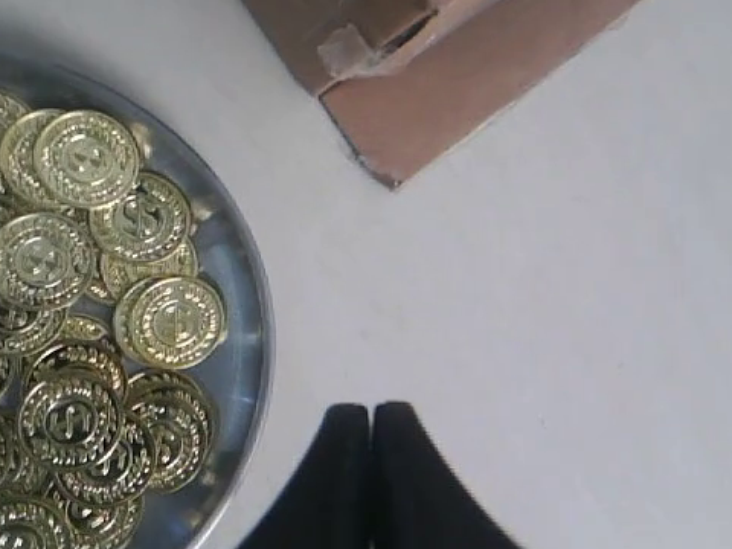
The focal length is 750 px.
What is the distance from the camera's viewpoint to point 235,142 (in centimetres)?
29.3

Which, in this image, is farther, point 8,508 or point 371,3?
point 8,508

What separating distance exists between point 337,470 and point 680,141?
358 millimetres

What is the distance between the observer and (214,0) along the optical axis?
292mm

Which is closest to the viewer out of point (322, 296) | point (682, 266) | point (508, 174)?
point (322, 296)

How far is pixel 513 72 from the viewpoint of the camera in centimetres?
34.8

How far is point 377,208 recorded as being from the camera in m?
0.32

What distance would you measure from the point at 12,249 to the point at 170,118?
0.07m

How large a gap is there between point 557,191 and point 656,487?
0.15 m

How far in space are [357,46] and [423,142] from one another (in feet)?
0.28

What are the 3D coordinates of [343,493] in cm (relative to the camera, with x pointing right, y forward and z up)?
(-0.3, 8.9, -2.6)

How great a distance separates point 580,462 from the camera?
1.175 ft

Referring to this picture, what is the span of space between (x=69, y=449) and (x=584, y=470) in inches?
9.01

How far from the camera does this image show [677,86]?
39.8 centimetres

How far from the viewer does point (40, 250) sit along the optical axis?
0.26m

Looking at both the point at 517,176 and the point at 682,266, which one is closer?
the point at 517,176

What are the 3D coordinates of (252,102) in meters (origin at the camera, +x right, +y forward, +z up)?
(-0.045, 0.297, 0.068)

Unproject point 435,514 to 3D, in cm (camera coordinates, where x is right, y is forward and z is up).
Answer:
(0.8, 8.4, -2.6)

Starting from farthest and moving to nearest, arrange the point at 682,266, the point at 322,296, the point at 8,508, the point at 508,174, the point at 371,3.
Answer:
1. the point at 682,266
2. the point at 508,174
3. the point at 322,296
4. the point at 8,508
5. the point at 371,3

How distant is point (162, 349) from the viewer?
0.28 metres

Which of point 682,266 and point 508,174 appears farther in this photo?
point 682,266

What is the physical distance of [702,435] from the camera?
39.2cm

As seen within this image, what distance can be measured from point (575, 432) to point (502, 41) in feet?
0.61
